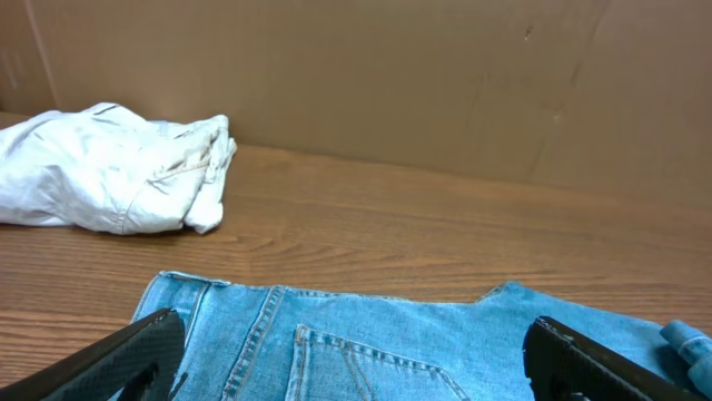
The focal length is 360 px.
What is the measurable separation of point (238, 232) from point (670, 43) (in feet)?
2.25

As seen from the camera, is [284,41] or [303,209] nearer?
[303,209]

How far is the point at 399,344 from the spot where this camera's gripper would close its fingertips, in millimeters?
229

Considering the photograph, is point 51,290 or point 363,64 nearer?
point 51,290

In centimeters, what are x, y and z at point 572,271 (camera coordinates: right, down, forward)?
(26.4, 8.5, 44.3)

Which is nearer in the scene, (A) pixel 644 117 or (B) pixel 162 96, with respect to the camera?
(B) pixel 162 96

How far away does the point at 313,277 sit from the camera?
36.0 cm

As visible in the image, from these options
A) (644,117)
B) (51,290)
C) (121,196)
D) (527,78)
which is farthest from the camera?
(644,117)

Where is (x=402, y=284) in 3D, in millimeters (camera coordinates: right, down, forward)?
(45, 85, 373)

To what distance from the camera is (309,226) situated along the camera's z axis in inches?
17.07

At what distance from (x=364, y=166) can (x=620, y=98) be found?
0.44m

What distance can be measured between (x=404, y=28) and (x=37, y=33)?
53.3cm

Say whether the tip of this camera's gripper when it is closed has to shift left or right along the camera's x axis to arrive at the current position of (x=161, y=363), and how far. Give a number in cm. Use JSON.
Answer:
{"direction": "left", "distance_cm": 4.5}

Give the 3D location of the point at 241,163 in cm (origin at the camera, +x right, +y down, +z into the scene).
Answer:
(-17.7, -5.9, 55.1)

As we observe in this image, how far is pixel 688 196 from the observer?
0.69 m

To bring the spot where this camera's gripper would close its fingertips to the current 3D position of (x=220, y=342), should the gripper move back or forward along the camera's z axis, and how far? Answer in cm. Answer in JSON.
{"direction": "forward", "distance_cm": 18.0}

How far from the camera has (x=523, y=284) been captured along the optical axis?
1.323ft

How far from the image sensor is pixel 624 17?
52.6 centimetres

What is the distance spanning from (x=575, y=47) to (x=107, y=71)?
718 millimetres

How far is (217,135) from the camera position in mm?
522

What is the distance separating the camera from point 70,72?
0.55m

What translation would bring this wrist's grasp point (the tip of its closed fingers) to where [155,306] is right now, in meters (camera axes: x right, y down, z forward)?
(-0.167, 0.053, 0.201)

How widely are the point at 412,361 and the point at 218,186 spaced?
11.56 inches

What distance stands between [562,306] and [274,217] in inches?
13.23

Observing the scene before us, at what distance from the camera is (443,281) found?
0.39 meters

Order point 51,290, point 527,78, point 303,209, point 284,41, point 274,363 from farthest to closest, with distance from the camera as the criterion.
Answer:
point 527,78, point 284,41, point 303,209, point 51,290, point 274,363

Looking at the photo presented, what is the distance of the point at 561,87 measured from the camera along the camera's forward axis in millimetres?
577
